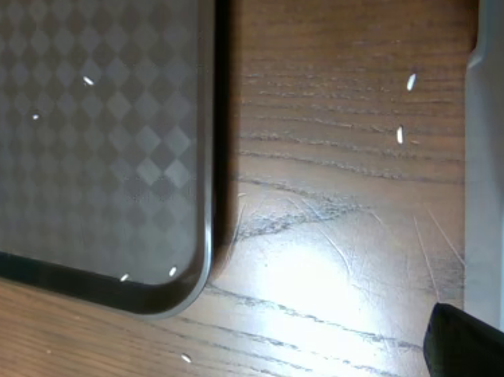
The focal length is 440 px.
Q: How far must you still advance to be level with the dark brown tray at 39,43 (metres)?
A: 0.189 metres
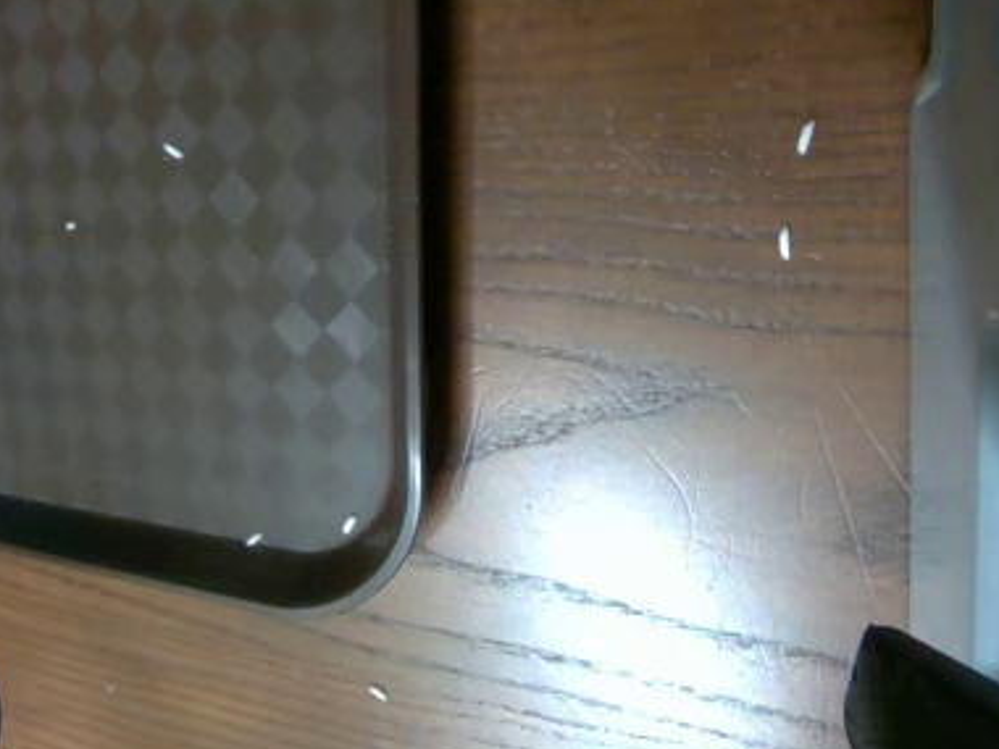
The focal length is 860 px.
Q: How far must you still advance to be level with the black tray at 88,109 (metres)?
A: 0.186 metres
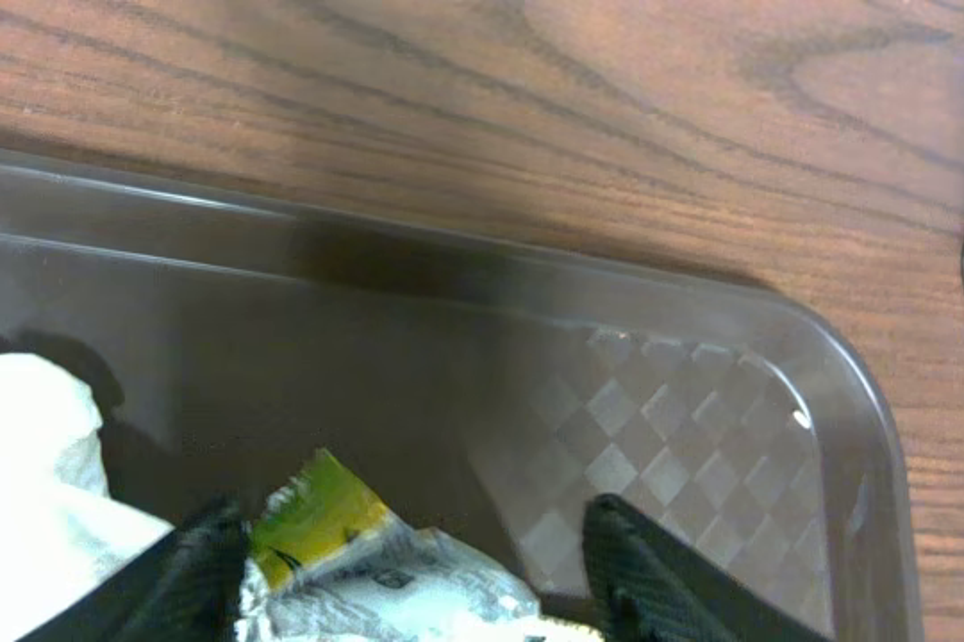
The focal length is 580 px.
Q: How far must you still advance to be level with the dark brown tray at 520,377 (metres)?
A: 0.063 metres
